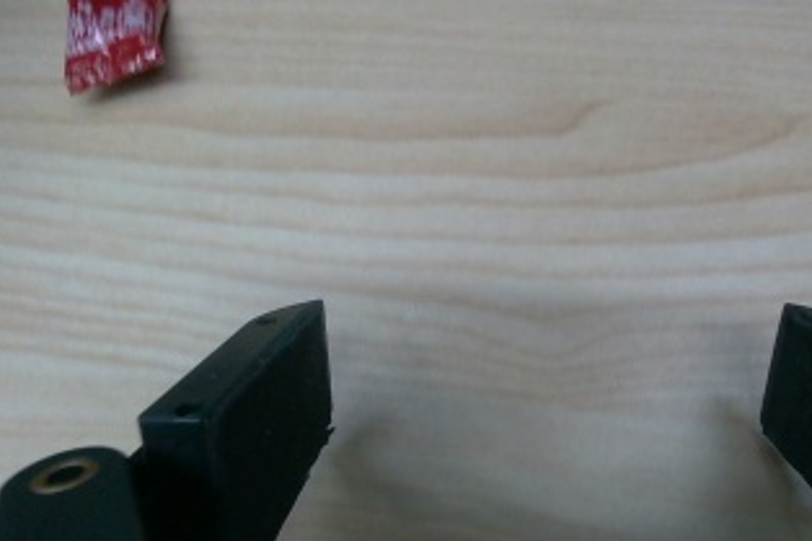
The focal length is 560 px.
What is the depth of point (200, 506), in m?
0.06
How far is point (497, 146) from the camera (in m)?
0.14
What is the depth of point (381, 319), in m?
0.12
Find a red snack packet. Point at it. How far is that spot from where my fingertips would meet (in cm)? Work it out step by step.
Where the fingertips would meet: pixel (534, 353), depth ≈ 11.2 cm
Red snack packet: pixel (112, 50), depth ≈ 15.1 cm
Ahead = object depth - fingertip depth = 15.1 - 11.2 = 3.9 cm
Right of the fingertips ≈ -11.1 cm
Down from the fingertips ≈ -7.9 cm
Straight-line distance = sqrt(ahead^2 + right^2 + down^2) = sqrt(3.9^2 + (-11.1)^2 + (-7.9)^2) = 14.2 cm
